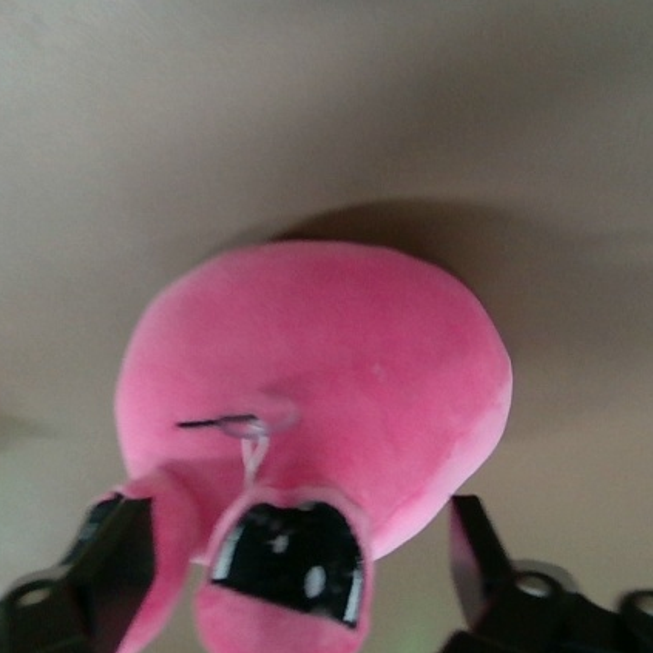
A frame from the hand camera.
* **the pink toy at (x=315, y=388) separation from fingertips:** 0.052 m
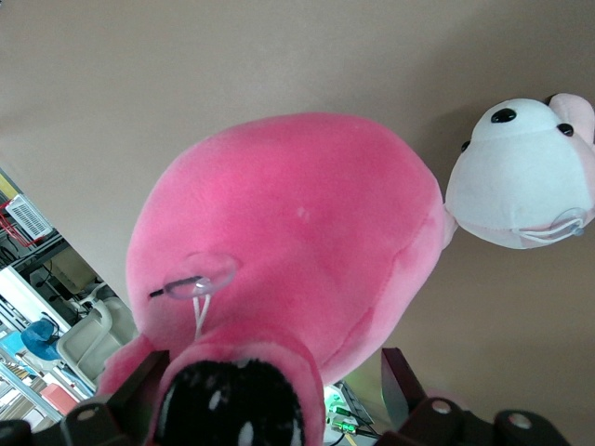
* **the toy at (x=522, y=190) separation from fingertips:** 0.198 m
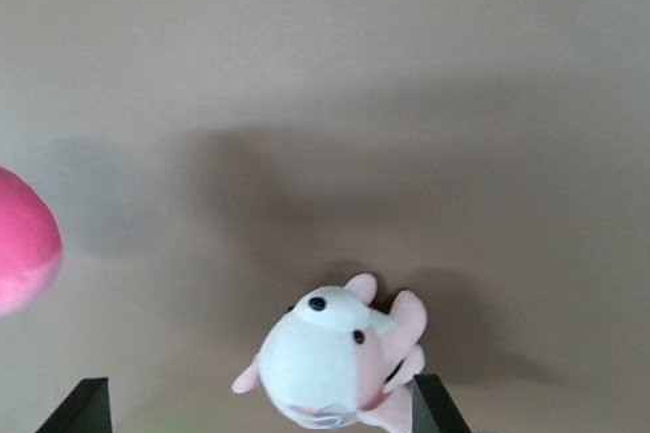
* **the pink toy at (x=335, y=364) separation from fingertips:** 0.238 m
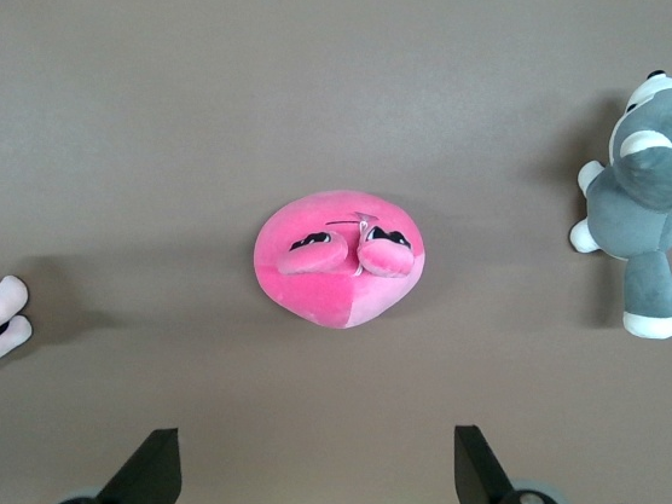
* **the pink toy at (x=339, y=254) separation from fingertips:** 0.261 m
